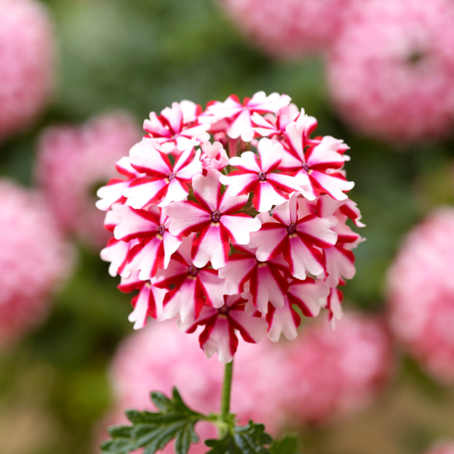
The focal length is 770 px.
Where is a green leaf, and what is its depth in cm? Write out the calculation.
Pixel: (242, 440)
Endpoints: (207, 446), (270, 436)
Size in the image = √((270 - 207)² + (446 - 436)²) = 64 px
Actual size ≈ 1.4 cm
Distance from the camera = focal length × actual size / size in the image = 770 × 1.4 / 64 = 16.8 cm
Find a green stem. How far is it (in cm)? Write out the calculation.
Pixel: (226, 396)
Endpoints: (222, 437), (232, 359)
Size in the image = √((232 - 222)² + (437 - 359)²) = 79 px
Actual size ≈ 1.8 cm
Distance from the camera = focal length × actual size / size in the image = 770 × 1.8 / 79 = 17.5 cm
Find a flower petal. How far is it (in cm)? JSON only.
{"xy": [145, 191], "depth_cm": 16.2}
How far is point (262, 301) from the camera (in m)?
0.16
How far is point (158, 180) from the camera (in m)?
0.16
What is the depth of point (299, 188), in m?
0.16
